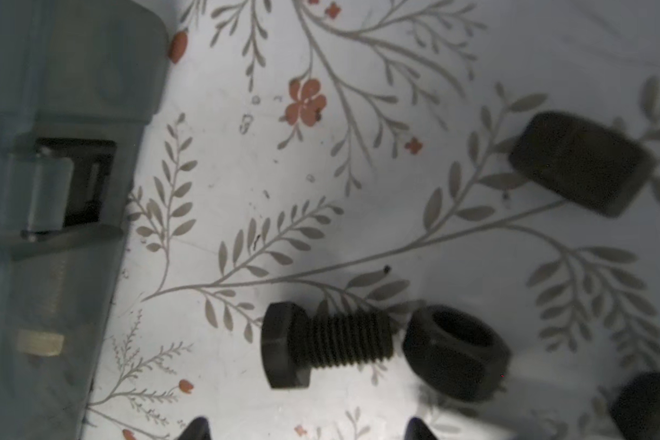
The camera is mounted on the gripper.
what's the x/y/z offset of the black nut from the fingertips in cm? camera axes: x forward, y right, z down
[-1.6, 3.3, -2.6]

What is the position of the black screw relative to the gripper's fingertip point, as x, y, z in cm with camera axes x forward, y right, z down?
[0.7, 0.5, -2.0]

